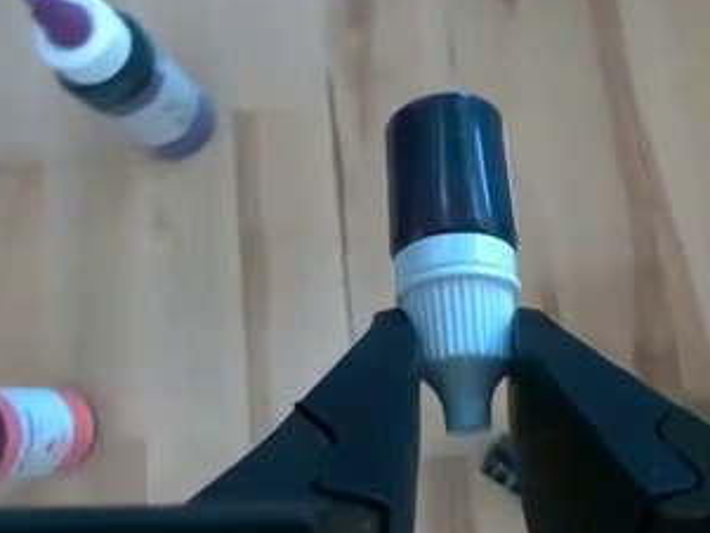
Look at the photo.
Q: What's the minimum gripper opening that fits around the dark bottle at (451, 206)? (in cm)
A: 1.7cm
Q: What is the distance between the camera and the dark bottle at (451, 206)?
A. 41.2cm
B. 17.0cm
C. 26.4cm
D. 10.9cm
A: D.
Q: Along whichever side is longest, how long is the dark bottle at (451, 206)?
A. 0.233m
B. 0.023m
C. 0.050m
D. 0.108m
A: C.
